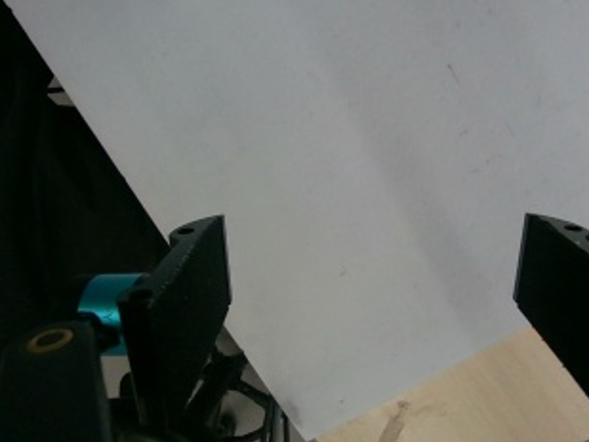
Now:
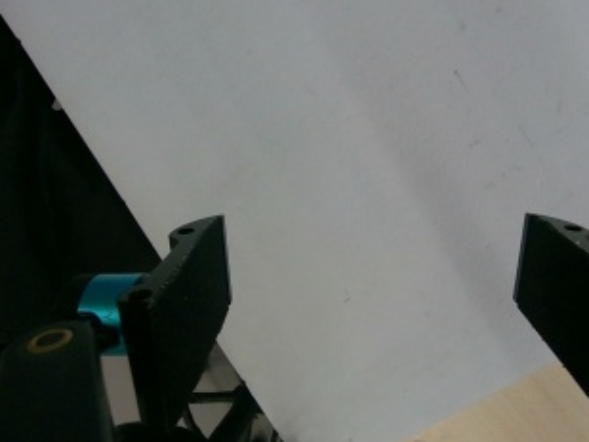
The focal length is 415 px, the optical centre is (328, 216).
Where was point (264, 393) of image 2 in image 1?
[261, 361]
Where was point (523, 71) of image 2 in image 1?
[509, 68]
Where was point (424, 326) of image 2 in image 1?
[412, 297]
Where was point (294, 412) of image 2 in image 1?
[290, 377]
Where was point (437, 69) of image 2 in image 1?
[433, 62]
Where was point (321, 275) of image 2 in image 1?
[319, 250]
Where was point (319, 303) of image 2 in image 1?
[316, 277]
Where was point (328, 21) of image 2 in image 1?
[333, 10]
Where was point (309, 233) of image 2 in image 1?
[309, 211]
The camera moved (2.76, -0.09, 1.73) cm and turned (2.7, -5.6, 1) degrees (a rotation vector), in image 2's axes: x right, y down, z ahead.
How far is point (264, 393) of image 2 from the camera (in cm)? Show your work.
In image 1: (261, 361)
Lens distortion: small
Corrected for the turn = (261, 361) rotated by (-2.7, 5.6, -1) degrees = (304, 382)
Disparity in x = 304 - 264 = 40 px
Pixels from centre = 304 - 328 = -24 px
Depth = (focal length × move right - pixels from centre × move ahead) / disparity = (415 × 2.76 - (-24) × 1.73) / 40 = (1145.4 - (-41.52)) / 40 = 1186.92 / 40 = 29.7 cm
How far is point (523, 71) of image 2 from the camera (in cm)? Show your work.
In image 1: (509, 68)
Lens distortion: small
Corrected for the turn = (509, 68) rotated by (-2.7, 5.6, -1) degrees = (554, 80)
Disparity in x = 554 - 523 = 31 px
Pixels from centre = 554 - 328 = 226 px
Depth = (focal length × move right - pixels from centre × move ahead) / disparity = (415 × 2.76 - 226 × 1.73) / 31 = (1145.4 - 390.98) / 31 = 754.42 / 31 = 24.3 cm
